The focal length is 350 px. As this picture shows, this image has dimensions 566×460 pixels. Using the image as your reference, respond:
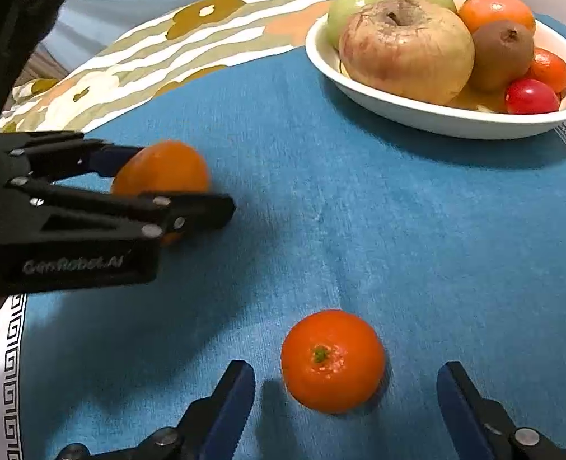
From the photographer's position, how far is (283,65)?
0.877 ft

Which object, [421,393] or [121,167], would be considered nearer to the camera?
[421,393]

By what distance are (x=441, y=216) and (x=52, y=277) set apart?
0.161 meters

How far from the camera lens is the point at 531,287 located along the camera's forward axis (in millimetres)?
120

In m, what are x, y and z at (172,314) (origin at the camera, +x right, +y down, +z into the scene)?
(-0.057, 0.040, 0.163)

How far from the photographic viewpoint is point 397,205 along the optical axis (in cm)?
16.1

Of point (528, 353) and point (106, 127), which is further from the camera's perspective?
point (106, 127)

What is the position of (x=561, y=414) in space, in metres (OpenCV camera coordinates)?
(0.109, 0.071, 0.088)

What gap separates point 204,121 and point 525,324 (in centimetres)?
24.2

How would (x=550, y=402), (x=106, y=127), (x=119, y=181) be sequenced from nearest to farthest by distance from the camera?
(x=550, y=402), (x=119, y=181), (x=106, y=127)

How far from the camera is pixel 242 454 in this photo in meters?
0.118

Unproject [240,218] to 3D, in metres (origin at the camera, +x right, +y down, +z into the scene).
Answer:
(-0.023, -0.006, 0.183)

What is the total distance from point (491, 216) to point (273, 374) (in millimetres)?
126

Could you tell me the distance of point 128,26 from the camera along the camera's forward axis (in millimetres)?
1221

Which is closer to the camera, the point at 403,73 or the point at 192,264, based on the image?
the point at 403,73

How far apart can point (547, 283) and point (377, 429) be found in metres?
0.100

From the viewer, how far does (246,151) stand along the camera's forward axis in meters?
0.212

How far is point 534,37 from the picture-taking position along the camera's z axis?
7.59 inches

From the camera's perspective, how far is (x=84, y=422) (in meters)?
0.144

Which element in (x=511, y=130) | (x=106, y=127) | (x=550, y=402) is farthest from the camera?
(x=106, y=127)

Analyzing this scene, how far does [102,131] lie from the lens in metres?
0.302

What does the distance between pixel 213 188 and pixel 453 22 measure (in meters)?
0.162

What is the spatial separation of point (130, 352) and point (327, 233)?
0.118 meters
